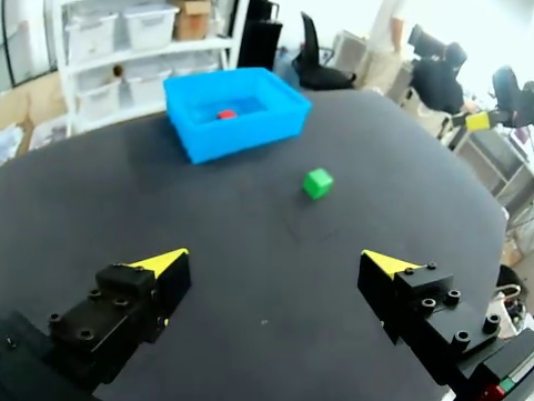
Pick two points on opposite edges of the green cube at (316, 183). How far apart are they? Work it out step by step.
Physical size ~ 4.2 cm
Opposite edges: (307, 193), (327, 173)
Apparent size = sqrt((327 - 307)**2 + (193 - 173)**2) = 28 px
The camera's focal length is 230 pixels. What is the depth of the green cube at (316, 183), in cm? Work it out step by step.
Distance = focal length * physical size / apparent size = 230 * 4.2 / 28 = 34.5 cm
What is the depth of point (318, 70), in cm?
151.6
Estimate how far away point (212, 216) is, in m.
0.289
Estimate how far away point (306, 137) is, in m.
0.467
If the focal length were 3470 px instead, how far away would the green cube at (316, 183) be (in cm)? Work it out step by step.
Distance = focal length * physical size / apparent size = 3470 * 4.2 / 28 = 520.5 cm
